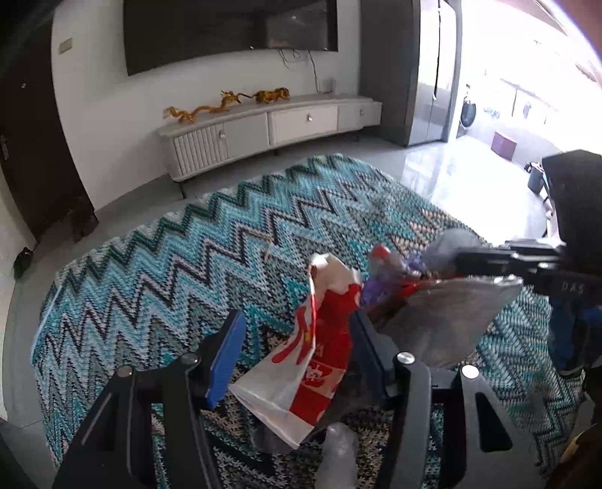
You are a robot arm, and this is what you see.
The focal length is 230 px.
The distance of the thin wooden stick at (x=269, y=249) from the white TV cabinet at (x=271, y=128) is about 131 centimeters.
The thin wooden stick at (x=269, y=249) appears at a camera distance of 24 centimeters.
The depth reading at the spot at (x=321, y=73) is 148 centimeters.
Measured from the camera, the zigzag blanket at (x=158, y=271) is 22 centimeters away.
